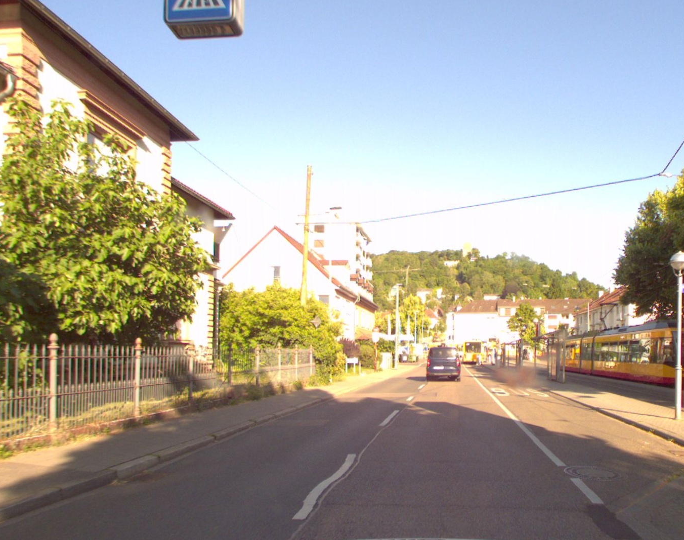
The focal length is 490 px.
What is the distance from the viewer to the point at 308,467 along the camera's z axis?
21.9 feet

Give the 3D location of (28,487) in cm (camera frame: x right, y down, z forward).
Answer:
(-360, 251, 581)

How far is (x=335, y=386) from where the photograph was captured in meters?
22.3

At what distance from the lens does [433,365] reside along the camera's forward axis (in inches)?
1037

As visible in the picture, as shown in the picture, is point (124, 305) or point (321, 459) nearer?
point (321, 459)

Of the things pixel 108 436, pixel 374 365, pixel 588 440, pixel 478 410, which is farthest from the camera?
pixel 374 365

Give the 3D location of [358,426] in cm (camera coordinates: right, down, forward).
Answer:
(38, 339, 1040)

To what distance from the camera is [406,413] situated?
1259 centimetres

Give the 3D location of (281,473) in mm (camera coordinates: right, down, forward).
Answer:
(-815, 2736, 6499)

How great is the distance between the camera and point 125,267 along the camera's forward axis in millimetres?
11101

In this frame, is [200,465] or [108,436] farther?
[108,436]

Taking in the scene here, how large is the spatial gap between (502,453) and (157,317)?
8.08 metres

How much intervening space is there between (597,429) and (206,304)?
16.1 meters

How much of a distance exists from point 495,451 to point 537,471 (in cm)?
146

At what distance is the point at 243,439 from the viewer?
9411 millimetres

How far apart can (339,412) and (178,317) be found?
481cm

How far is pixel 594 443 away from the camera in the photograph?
25.3ft

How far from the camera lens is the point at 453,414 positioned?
12.2 m

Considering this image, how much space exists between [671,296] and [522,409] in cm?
2320

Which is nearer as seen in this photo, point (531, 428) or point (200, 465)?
point (200, 465)

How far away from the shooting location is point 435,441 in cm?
826

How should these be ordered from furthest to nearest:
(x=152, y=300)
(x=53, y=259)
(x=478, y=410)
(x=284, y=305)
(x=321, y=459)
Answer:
(x=284, y=305) → (x=478, y=410) → (x=152, y=300) → (x=53, y=259) → (x=321, y=459)

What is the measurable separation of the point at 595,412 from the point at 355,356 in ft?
79.8
